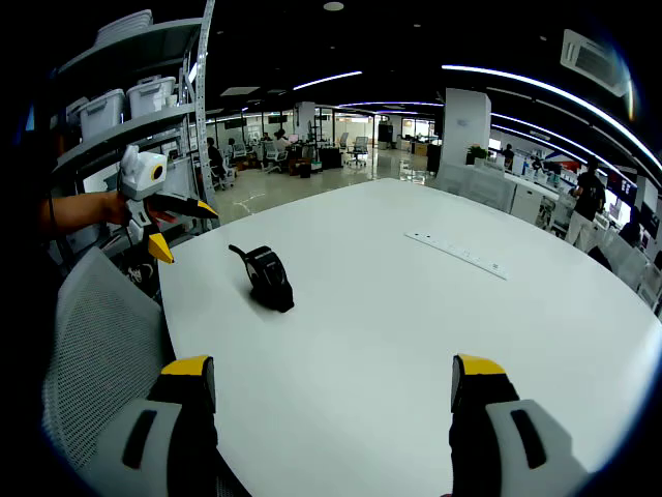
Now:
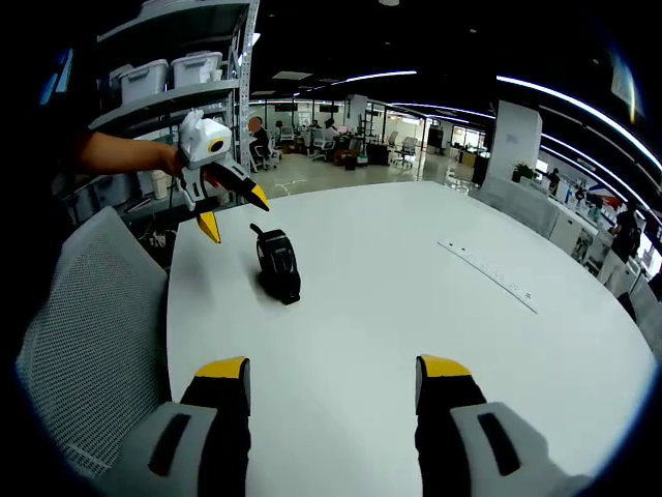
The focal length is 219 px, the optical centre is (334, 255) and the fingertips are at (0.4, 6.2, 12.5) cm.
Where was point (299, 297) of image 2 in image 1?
[293, 304]
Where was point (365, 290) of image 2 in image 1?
[350, 288]
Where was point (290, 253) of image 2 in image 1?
[279, 265]
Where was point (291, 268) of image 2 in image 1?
[282, 280]
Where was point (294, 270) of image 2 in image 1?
[285, 281]
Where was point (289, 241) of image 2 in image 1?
[276, 255]
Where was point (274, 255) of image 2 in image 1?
[266, 269]
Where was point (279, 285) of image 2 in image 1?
[273, 296]
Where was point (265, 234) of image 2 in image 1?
[251, 252]
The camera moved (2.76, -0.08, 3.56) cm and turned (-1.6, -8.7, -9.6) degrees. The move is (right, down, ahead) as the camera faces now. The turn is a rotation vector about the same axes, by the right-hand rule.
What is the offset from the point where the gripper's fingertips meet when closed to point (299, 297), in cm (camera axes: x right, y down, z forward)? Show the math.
In image 1: (293, 304)
Lens distortion: small
Without the rotation = (293, 304) rotated by (1.6, 8.7, 9.6) degrees = (320, 292)
Disparity in x = 320 − 299 = 21 px
Pixels from centre = 320 − 334 = -14 px
Depth = (focal length × move right − pixels from centre × move ahead) ÷ disparity = (219 × 2.76 − (-14) × 3.56) ÷ 21 = (604.44 − (-49.84)) ÷ 21 = 654.28 ÷ 21 = 31.2 cm
Right of the camera ≈ -5.2 cm
Down from the camera ≈ 6.0 cm
Offset = (right, down, depth) − fingertips = (-5.2, 6.0, 31.2) − (0.4, 6.2, 12.5) = (-5.6, -0.2, 18.7) cm
Would closing now pinch that exact spot? no
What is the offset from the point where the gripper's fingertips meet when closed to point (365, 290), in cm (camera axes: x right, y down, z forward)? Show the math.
In image 1: (350, 288)
Lens distortion: small
Without the rotation = (350, 288) rotated by (1.6, 8.7, 9.6) degrees = (378, 287)
Disparity in x = 378 − 365 = 13 px
Pixels from centre = 378 − 334 = 44 px
Depth = (focal length × move right − pixels from centre × move ahead) ÷ disparity = (219 × 2.76 − 44 × 3.56) ÷ 13 = (604.44 − 156.64) ÷ 13 = 447.8 ÷ 13 = 34.4 cm
Right of the camera = (x − centre x) × depth ÷ focal length = (365 − 334) × 34.4 ÷ 219 = 4.9 cm
Down from the camera = (y − centre y) × depth ÷ focal length = (290 − 255) × 34.4 ÷ 219 = 5.5 cm
Offset = (right, down, depth) − fingertips = (4.9, 5.5, 34.4) − (0.4, 6.2, 12.5) = (4.5, -0.7, 21.9) cm
Would closing now pinch that exact spot? no
